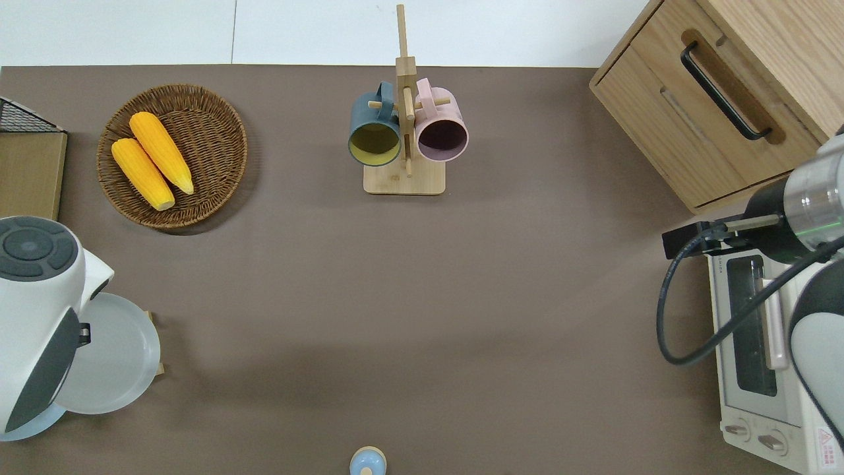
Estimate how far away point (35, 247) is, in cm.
38.4
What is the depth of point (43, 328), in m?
0.39
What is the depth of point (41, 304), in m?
0.38
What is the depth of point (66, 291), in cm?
40.1
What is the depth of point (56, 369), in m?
0.39
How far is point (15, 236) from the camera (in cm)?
37.9
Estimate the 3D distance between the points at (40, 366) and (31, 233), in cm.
11.1
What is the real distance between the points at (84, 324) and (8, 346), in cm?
26.9
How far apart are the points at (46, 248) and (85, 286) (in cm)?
15.1
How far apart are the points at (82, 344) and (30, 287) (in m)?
0.28
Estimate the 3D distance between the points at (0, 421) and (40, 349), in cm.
5.8
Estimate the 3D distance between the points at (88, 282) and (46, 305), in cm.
15.2
